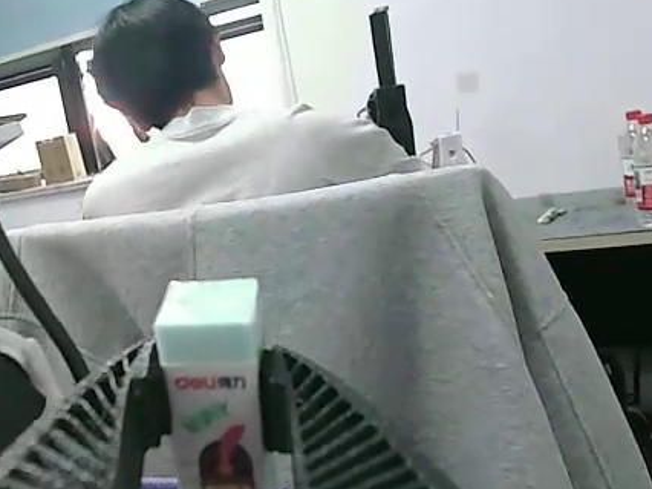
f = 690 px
I want the depth gap: how far behind the surface at (352, 292) is the surface at (45, 59)?
A: 1.008 metres
B: 3.249 metres
C: 1.810 metres

C: 1.810 metres

I want the depth gap: how far behind the surface at (414, 341) is the surface at (544, 31)?
A: 0.425 metres
B: 1.172 metres
C: 1.946 metres
D: 0.706 metres

B: 1.172 metres

I want the depth gap: how far behind the surface at (609, 471) is the surface at (609, 75)?
A: 1.118 metres
B: 0.548 metres
C: 2.282 metres
D: 4.657 metres

A: 1.118 metres

Please report the distance between the lens and the surface at (94, 364).
A: 0.612 metres
B: 0.254 metres
C: 0.394 metres
D: 0.949 metres

A: 0.612 metres

The surface at (94, 364) and the surface at (352, 292): distance?
A: 0.346 metres
B: 0.175 metres
C: 0.487 metres
D: 0.246 metres

D: 0.246 metres

